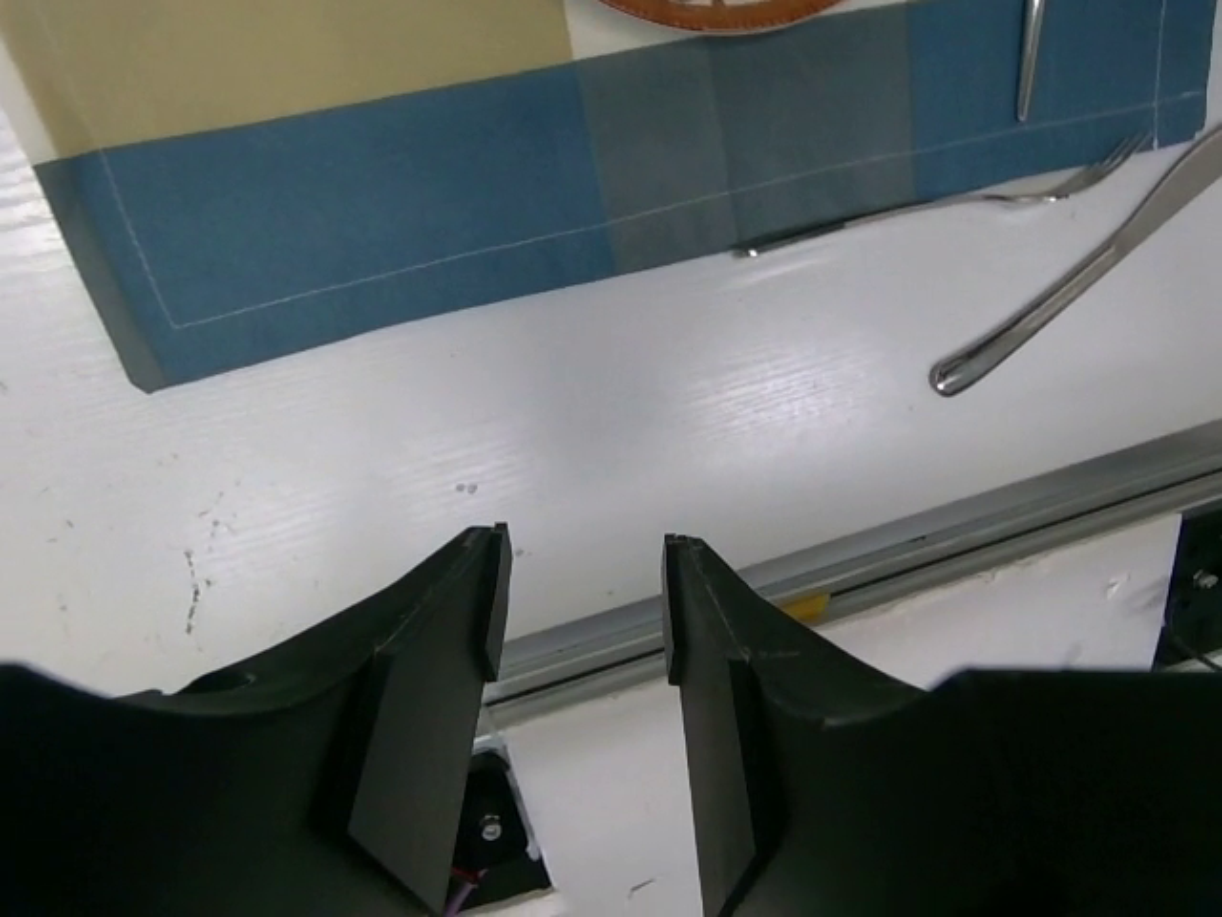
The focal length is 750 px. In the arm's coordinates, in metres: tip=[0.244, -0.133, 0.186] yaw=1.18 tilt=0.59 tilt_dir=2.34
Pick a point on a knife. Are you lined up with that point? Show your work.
Knife: pixel (1142, 224)
Where the gripper would land: (489, 365)
Gap right in the image ≈ 0.317 m
Gap up in the image ≈ 0.057 m
Image right, in the arm's axes = (cos(yaw), sin(yaw)) = (cos(1.18), sin(1.18)) = (0.381, 0.925)
Image up, in the arm's axes = (-sin(yaw), cos(yaw)) = (-0.925, 0.381)
Move = gap right * image right + gap up * image up = 0.317 * (0.381, 0.925) + 0.057 * (-0.925, 0.381) = (0.068, 0.315) m
Goal = tip + move = (0.244, -0.133) + (0.068, 0.315) = (0.312, 0.182) m
Distance to move = sqrt(0.068^2 + 0.315^2) = 0.322 m
Lined up (within 0.02 m)? 0.322 >= 0.02, so no
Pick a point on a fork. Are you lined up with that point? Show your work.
Fork: pixel (1089, 176)
Where the gripper would land: (489, 365)
Gap right in the image ≈ 0.278 m
Gap up in the image ≈ 0.078 m
Image right, in the arm's axes = (cos(yaw), sin(yaw)) = (cos(1.18), sin(1.18)) = (0.381, 0.925)
Image up, in the arm's axes = (-sin(yaw), cos(yaw)) = (-0.925, 0.381)
Move = gap right * image right + gap up * image up = 0.278 * (0.381, 0.925) + 0.078 * (-0.925, 0.381) = (0.034, 0.287) m
Goal = tip + move = (0.244, -0.133) + (0.034, 0.287) = (0.278, 0.154) m
Distance to move = sqrt(0.034^2 + 0.287^2) = 0.289 m
Lined up (within 0.02 m)? 0.289 >= 0.02, so no
